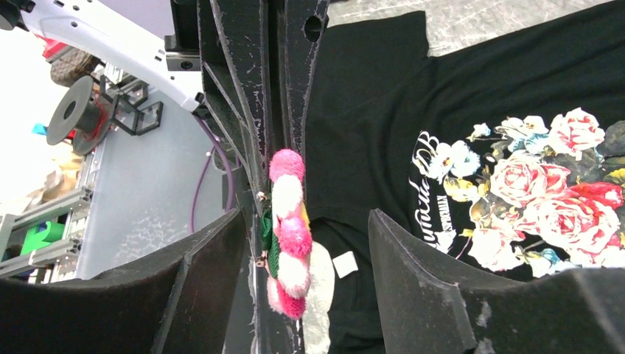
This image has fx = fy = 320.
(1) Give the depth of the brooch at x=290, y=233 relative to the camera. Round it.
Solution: 8 centimeters
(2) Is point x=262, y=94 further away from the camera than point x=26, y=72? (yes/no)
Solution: no
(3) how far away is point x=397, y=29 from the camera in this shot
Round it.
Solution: 53 centimeters
